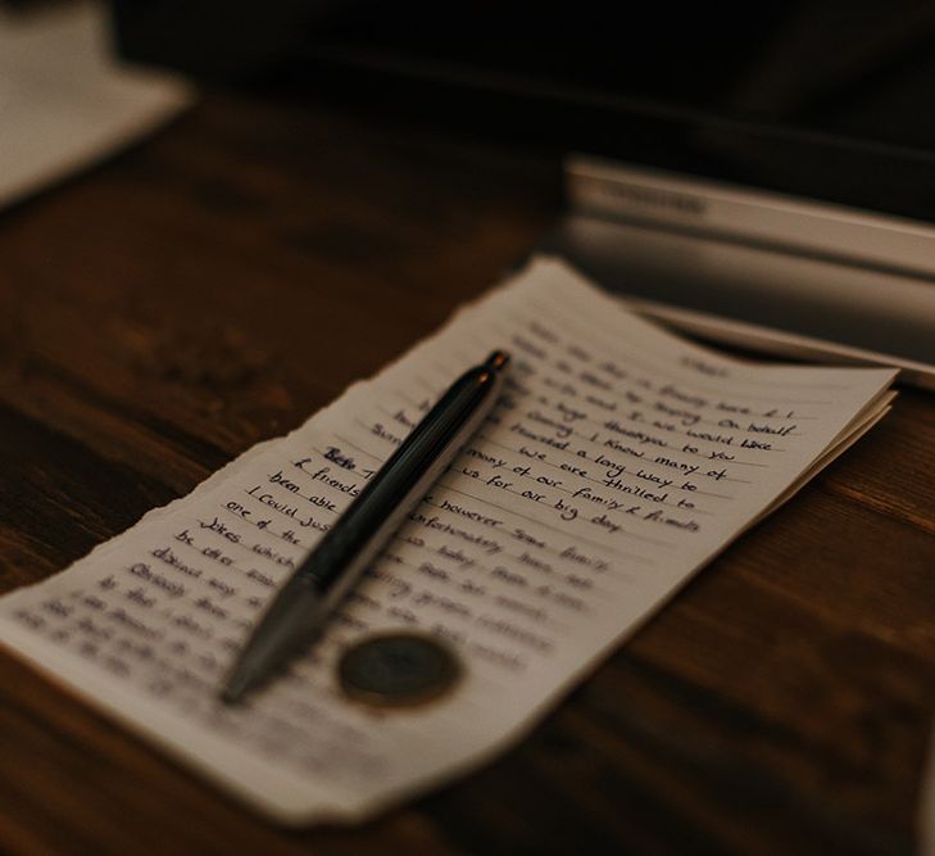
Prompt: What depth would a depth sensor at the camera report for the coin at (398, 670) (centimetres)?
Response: 38.4 centimeters

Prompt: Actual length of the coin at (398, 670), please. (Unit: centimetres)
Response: 2.8 centimeters

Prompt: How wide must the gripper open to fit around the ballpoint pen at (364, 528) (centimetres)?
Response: 1.1 centimeters

